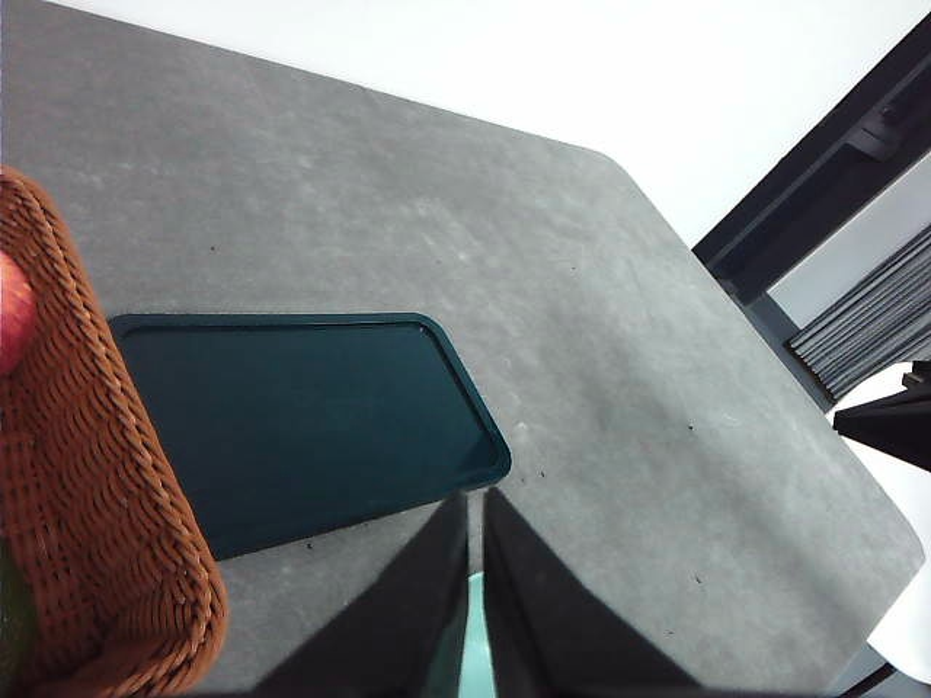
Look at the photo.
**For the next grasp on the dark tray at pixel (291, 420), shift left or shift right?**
left

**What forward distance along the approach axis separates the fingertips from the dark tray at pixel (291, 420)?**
276 millimetres

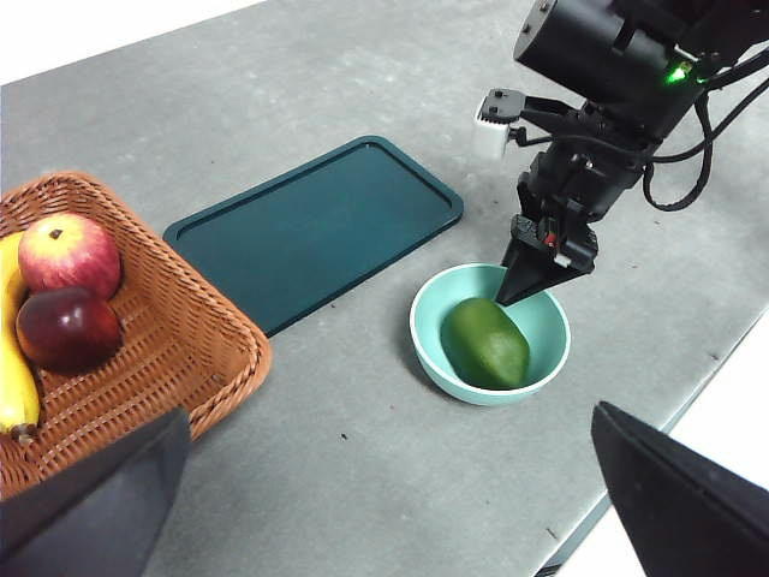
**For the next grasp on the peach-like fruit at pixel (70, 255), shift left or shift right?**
left

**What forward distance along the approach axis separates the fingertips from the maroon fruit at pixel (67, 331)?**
242 millimetres

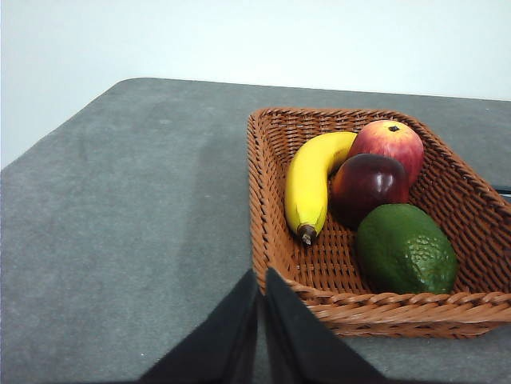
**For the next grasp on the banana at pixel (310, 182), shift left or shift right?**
right

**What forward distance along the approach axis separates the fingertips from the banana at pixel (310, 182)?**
191 millimetres

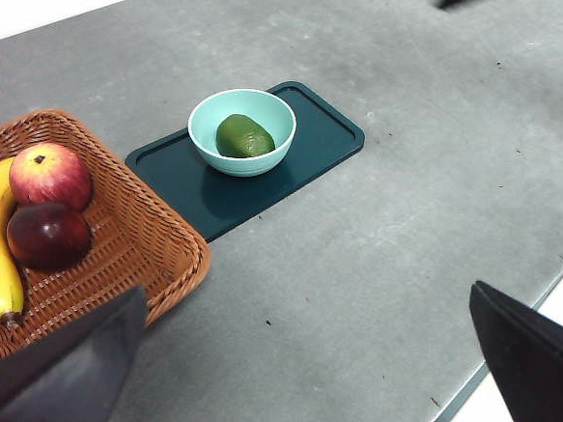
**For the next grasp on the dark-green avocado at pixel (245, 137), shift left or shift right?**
left

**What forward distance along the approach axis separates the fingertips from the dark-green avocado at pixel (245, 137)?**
373 millimetres

